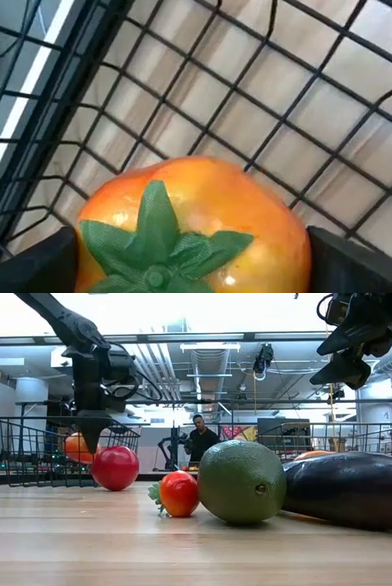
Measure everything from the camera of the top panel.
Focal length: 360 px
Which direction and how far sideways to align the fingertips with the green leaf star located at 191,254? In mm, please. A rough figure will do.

2mm to the left.

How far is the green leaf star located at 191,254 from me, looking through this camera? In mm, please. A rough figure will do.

87mm, roughly.

